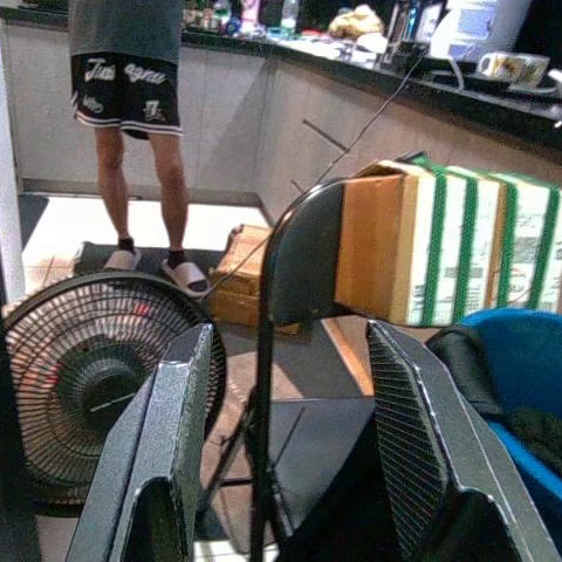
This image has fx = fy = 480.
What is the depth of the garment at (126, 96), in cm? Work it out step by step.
True size: about 20.0 cm
Edges: (126, 55), (126, 131)
Size in the image = 131 - 55 = 76 px
Depth = focal length * true size / size in the image = 480 * 20.0 / 76 = 126.3 cm
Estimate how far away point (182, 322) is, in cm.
64.6
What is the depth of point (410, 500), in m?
0.080
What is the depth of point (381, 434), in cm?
9.9
